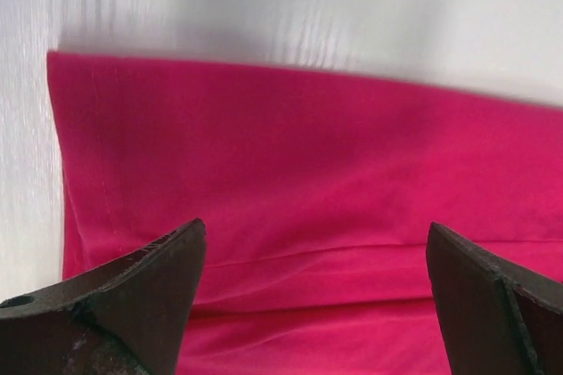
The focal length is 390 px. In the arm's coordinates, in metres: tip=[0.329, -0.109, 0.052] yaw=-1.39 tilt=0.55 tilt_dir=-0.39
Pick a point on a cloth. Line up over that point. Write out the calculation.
Cloth: at (317, 162)
Where the gripper would land: (287, 186)
Error right in the image ~ 0.015 m
Error up in the image ~ 0.010 m
Image right, in the arm's axes = (cos(yaw), sin(yaw)) = (cos(-1.39), sin(-1.39)) = (0.180, -0.984)
Image up, in the arm's axes = (-sin(yaw), cos(yaw)) = (0.984, 0.180)
Move = error right * image right + error up * image up = 0.015 * (0.180, -0.984) + 0.010 * (0.984, 0.180) = (0.013, -0.013) m
New position = tip + move = (0.329, -0.109) + (0.013, -0.013) = (0.342, -0.122) m
Distance to move = sqrt(0.013**2 + (-0.013)**2) = 0.018 m
Lined up to begin with (within 0.02 m)? 0.018 < 0.02, so yes
